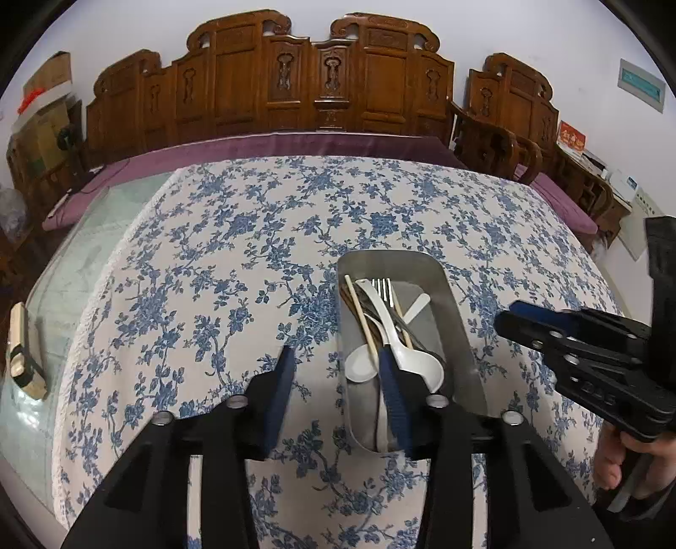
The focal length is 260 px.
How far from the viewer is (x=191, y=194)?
45.5cm

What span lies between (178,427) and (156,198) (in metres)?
0.570

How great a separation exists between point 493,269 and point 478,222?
131 millimetres

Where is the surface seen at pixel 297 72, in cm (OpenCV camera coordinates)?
(-18.1, -97.4, 87.2)

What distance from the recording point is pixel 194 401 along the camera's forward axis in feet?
0.713

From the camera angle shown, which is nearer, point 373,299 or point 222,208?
point 373,299

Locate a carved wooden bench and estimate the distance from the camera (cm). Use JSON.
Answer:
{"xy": [320, 84], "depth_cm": 91.6}

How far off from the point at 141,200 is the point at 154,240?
20.0 centimetres

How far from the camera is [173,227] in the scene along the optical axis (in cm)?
38.5

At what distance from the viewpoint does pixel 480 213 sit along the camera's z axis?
466 mm

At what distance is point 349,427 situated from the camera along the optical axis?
205 millimetres

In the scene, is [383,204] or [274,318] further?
[383,204]

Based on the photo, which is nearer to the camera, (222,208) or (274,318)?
(274,318)

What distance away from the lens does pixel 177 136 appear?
3.186ft

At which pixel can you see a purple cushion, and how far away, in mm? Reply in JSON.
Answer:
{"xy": [295, 146], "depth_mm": 889}

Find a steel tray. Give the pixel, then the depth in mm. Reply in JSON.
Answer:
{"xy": [458, 321], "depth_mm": 243}

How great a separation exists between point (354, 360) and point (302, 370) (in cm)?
5.4

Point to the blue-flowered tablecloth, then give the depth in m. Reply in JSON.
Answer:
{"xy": [236, 262], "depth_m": 0.338}

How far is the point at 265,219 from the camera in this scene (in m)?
0.403

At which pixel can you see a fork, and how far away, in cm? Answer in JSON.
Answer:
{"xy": [382, 287], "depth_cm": 30.8}

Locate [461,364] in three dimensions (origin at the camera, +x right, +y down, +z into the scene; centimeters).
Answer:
(12.4, 7.8, 23.3)

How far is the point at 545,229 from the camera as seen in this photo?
47.4 centimetres
